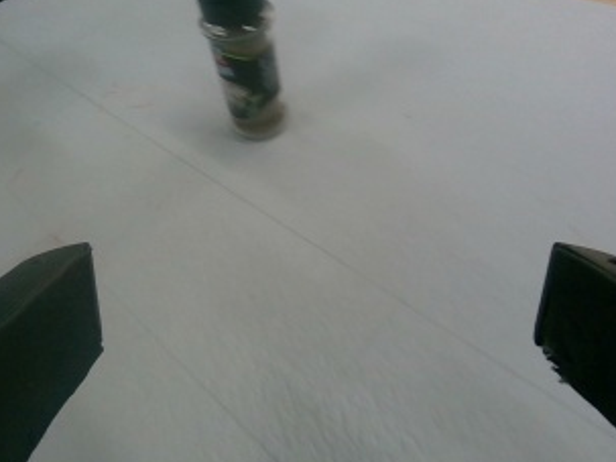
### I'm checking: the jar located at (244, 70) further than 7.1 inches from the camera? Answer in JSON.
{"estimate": true}

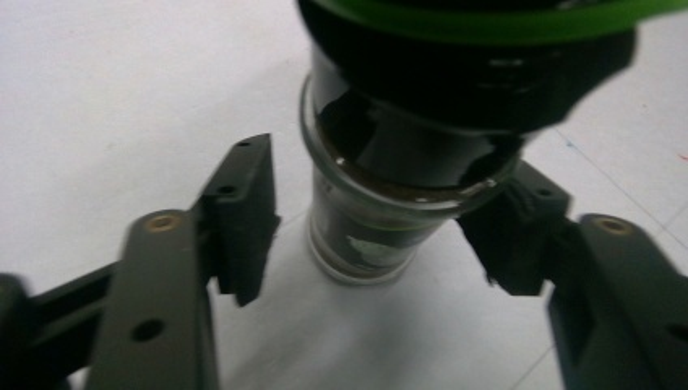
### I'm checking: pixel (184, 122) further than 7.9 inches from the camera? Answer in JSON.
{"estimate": false}

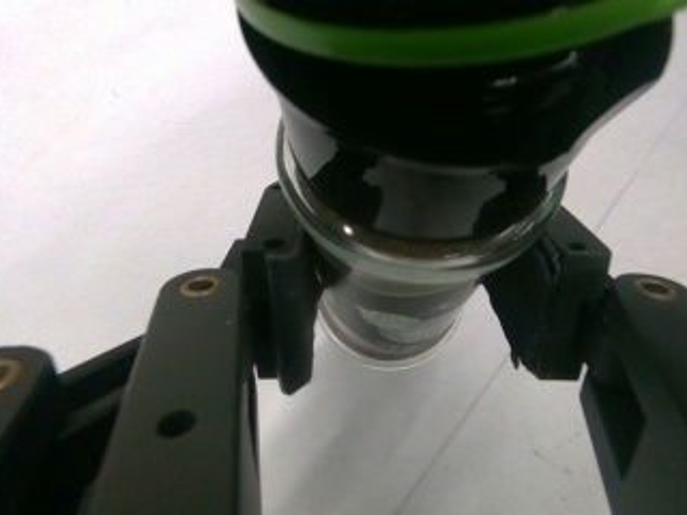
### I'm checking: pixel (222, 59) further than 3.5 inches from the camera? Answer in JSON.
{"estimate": true}

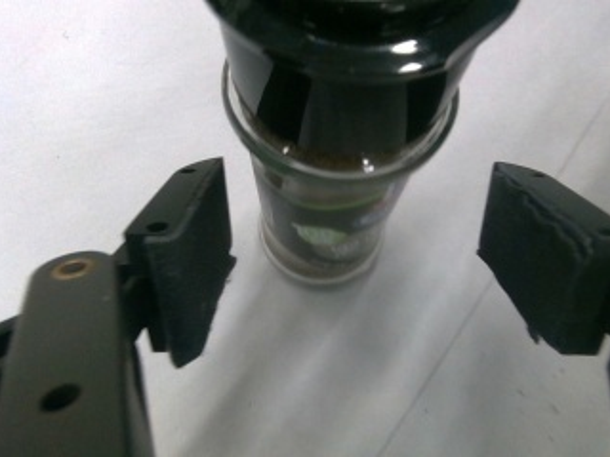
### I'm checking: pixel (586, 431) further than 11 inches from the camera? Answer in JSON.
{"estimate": false}

